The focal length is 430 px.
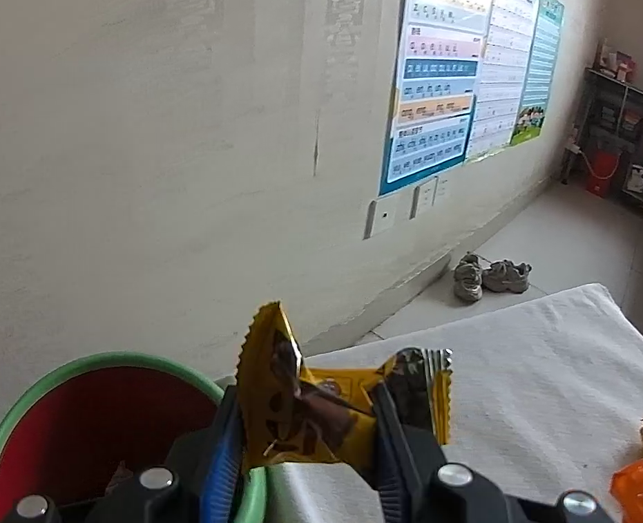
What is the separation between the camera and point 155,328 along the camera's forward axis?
0.571 meters

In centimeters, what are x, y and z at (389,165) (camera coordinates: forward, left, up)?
(84.0, -13.8, 19.5)

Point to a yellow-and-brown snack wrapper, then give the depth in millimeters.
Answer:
(311,410), 103 millimeters

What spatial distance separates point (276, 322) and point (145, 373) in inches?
11.55

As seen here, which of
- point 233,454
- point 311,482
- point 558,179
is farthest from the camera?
point 558,179

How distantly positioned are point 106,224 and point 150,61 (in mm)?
192

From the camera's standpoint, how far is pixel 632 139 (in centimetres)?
203.9

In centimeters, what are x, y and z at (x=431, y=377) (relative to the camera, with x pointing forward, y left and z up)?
(12.1, -3.3, -3.4)

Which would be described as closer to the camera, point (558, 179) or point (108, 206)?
point (108, 206)

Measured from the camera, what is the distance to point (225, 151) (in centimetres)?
53.0

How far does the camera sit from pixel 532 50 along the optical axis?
3.819 ft

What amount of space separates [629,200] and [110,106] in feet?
8.903

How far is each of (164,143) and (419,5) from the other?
53.6 centimetres

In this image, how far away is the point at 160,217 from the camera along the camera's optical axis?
1.643ft

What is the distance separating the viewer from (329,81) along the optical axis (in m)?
0.608

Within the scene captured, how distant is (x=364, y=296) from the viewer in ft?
3.329

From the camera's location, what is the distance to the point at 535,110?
1.426 metres

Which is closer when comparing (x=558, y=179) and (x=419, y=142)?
(x=419, y=142)
